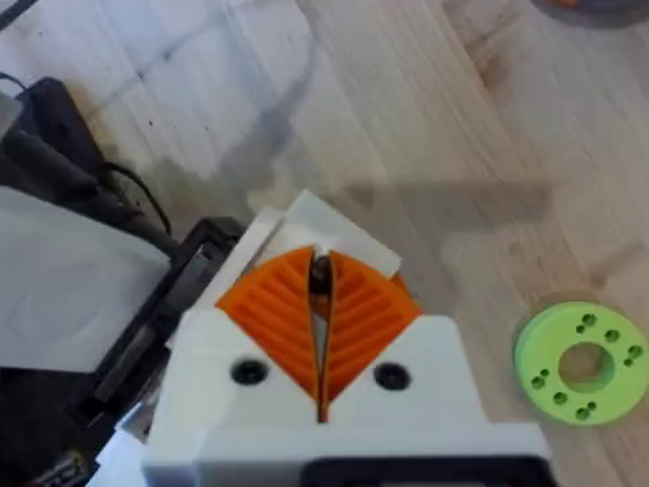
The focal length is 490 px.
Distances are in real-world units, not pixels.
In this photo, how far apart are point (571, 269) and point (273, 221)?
0.880 feet

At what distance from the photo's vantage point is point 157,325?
0.643 ft

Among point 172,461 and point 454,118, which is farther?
point 454,118

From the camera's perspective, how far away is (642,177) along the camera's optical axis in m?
0.36

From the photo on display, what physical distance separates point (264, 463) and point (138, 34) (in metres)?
0.39

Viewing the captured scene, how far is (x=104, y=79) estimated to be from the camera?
39.3 cm

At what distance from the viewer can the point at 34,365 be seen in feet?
0.54

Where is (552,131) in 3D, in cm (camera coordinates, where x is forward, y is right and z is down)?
(36.4, 16.5, -8.1)

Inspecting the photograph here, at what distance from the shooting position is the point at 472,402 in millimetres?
108

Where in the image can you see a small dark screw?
(321, 268)

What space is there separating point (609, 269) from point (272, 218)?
28.7 centimetres

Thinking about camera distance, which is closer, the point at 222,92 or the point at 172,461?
the point at 172,461

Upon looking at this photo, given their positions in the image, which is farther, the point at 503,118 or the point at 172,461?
the point at 503,118

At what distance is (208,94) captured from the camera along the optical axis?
0.39 metres

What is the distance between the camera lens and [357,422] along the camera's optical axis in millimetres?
102

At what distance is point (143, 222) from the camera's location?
0.21m

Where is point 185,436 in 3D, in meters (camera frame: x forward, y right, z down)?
(0.099, -0.028, 0.039)

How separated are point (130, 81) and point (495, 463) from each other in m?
0.39
